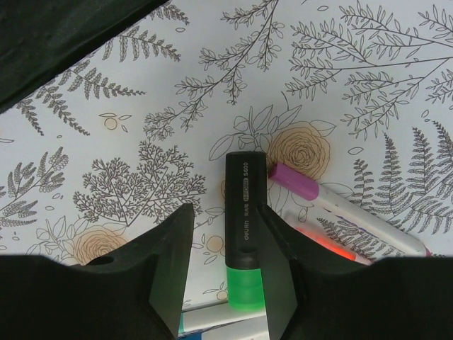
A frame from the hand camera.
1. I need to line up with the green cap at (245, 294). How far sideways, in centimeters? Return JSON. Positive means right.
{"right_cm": 1.4}
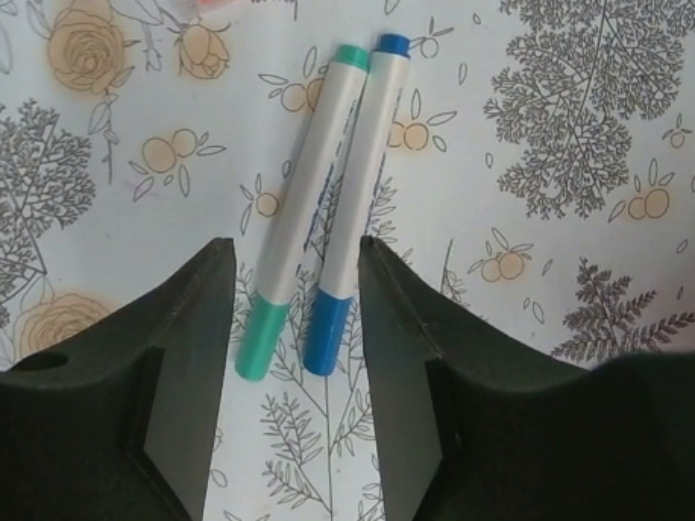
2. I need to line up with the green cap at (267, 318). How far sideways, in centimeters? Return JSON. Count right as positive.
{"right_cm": -1.0}
